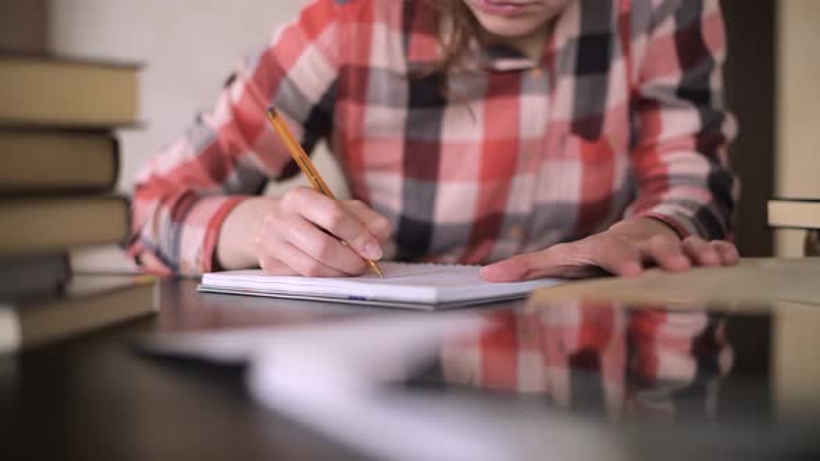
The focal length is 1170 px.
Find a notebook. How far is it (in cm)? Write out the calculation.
Pixel: (377, 288)
Edge pixels: (199, 285), (558, 282)
Span in pixels = √((558 - 199)² + (285 - 282)²) = 359 px
True span ≈ 22.1 cm
Depth = focal length · true span / span in pixels = 1170 · 22.1 / 359 = 72.0 cm
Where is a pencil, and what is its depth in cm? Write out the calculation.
Pixel: (307, 165)
Edge pixels: (268, 107), (380, 277)
Span in pixels = √((380 - 268)² + (277 - 107)²) = 204 px
True span ≈ 14.1 cm
Depth = focal length · true span / span in pixels = 1170 · 14.1 / 204 = 80.9 cm
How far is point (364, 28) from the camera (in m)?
1.145
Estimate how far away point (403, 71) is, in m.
1.151
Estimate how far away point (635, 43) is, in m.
1.176
